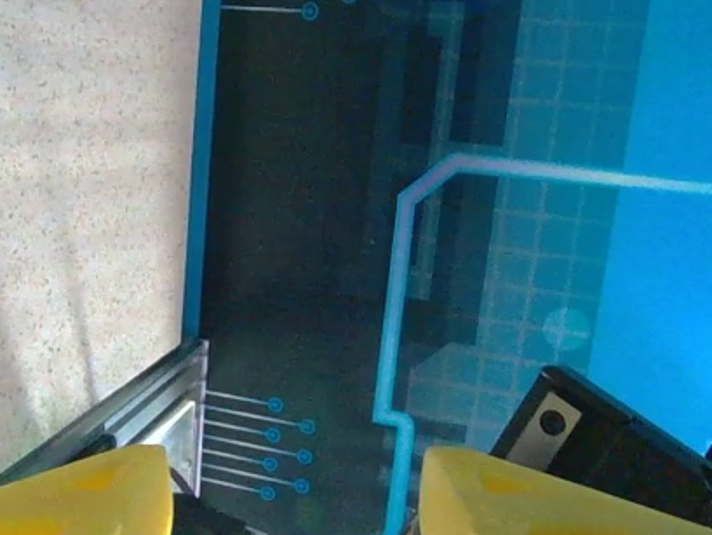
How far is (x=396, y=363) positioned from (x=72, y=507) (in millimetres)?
675

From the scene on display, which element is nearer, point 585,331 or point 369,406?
point 585,331

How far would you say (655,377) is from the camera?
69.3cm

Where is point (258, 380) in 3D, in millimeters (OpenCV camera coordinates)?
(-111, 127, 766)

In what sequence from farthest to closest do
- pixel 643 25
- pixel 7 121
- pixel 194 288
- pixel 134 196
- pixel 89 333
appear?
pixel 194 288, pixel 643 25, pixel 134 196, pixel 89 333, pixel 7 121

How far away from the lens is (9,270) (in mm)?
401

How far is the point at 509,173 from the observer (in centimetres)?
67.8

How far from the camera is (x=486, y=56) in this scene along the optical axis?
0.66m

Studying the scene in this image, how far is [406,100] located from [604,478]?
22.28 inches

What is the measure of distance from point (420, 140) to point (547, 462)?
1.797ft

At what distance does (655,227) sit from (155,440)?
1.701ft

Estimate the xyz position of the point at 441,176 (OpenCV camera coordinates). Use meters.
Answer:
(0.084, -0.091, 0.689)

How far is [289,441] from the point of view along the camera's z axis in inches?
30.51

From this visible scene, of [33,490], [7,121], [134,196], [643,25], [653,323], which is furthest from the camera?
[653,323]

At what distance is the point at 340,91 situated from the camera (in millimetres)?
688

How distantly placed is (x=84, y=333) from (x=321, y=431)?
34.0 cm

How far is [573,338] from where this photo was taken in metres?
0.70

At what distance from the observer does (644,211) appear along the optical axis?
66.3 centimetres

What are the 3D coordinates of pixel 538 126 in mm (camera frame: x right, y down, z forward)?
(174, -136, 664)

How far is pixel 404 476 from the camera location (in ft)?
2.49

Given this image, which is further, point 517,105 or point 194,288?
point 194,288

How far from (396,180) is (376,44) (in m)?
0.14

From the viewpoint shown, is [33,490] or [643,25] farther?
[643,25]
